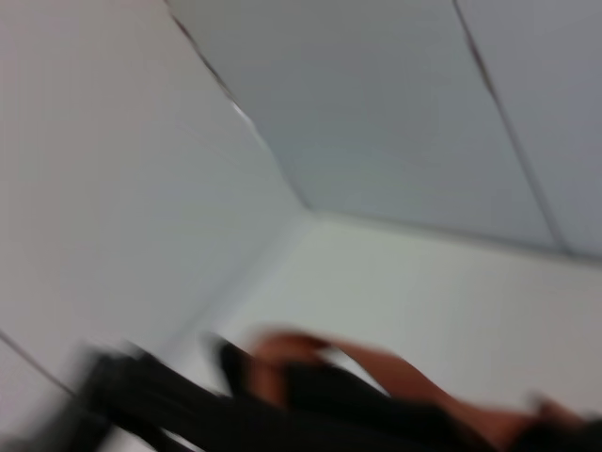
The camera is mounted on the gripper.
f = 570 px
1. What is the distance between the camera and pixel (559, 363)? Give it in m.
0.448
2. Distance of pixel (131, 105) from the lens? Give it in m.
0.701
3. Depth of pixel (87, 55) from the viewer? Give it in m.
0.664
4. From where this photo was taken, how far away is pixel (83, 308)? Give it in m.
0.714
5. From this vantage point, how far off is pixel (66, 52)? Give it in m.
0.653
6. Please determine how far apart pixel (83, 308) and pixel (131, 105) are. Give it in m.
0.257
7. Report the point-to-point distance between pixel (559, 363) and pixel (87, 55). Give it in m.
0.586
